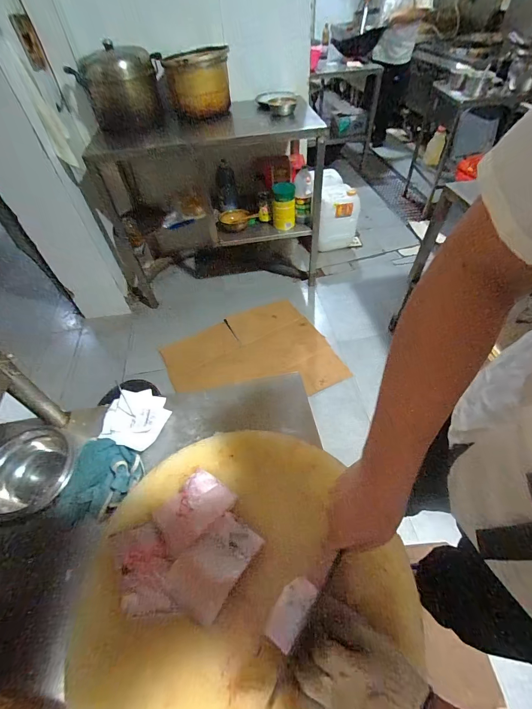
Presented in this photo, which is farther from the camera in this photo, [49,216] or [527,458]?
[49,216]

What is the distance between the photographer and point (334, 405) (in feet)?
4.896

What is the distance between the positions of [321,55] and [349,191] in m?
0.932

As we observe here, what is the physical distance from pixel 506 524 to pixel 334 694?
0.259 m

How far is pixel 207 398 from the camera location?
69.2cm

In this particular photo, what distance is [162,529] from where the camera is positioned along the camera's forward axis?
478 mm

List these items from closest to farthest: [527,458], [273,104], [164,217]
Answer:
1. [527,458]
2. [273,104]
3. [164,217]

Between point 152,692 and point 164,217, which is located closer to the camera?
point 152,692

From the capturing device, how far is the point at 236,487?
522mm

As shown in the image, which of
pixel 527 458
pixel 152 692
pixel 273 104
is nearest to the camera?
pixel 527 458

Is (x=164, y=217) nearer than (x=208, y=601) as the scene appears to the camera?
No

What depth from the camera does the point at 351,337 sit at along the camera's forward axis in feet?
5.693

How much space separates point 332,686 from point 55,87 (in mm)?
2241

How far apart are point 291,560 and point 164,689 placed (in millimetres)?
208

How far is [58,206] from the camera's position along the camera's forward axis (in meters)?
1.538

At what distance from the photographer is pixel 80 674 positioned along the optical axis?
0.395 m

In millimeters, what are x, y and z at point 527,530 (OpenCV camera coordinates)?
(269, 181, 323)

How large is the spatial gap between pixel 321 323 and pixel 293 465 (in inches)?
54.74

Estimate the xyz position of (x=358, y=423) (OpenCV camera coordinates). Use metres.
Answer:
(0.414, 0.311, 1.413)

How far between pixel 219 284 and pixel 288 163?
823 millimetres

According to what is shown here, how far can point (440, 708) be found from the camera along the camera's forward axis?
0.310 metres

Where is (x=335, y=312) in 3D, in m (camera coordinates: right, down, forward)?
(0.422, -0.256, 1.902)

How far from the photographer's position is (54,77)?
57.44 inches
